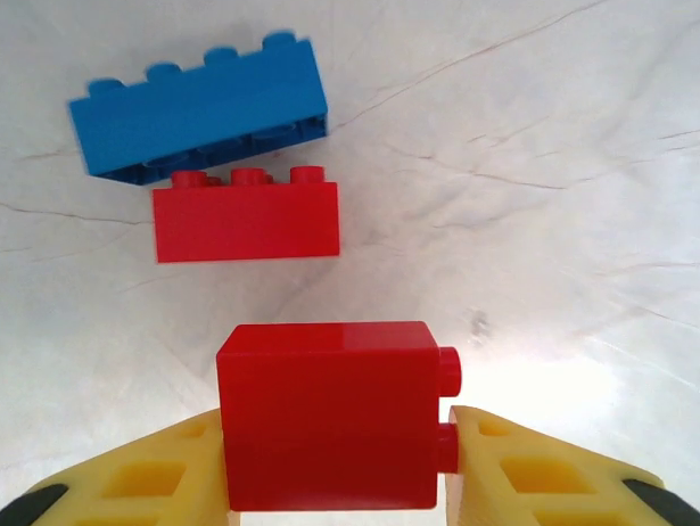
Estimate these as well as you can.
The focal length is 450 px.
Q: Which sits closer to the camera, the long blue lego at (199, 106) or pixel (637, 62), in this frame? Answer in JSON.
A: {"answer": "long blue lego at (199, 106)"}
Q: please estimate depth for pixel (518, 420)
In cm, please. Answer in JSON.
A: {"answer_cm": 15.4}
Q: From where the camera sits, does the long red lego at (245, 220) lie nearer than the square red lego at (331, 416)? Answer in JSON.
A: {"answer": false}
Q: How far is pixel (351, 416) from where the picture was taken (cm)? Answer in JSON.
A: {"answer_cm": 7.7}
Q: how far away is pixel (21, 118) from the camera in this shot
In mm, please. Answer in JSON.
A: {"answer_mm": 138}
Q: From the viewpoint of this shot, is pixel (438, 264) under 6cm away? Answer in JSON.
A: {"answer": false}
